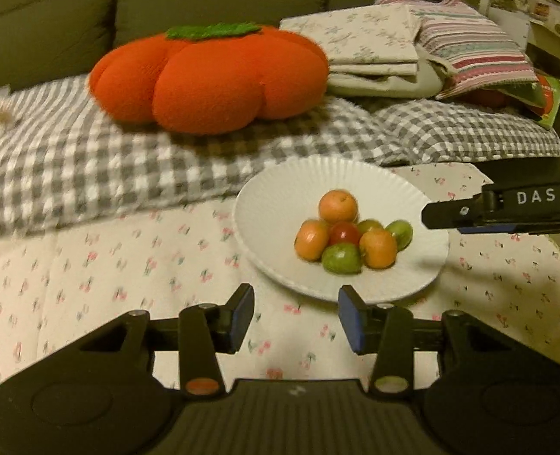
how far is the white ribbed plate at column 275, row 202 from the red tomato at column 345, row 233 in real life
8.6cm.
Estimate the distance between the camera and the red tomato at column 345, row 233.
29.0cm.
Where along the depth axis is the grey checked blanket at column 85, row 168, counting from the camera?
32.4cm.
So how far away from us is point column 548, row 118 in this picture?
58.4cm.
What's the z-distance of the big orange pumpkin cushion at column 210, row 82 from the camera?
32.0cm.
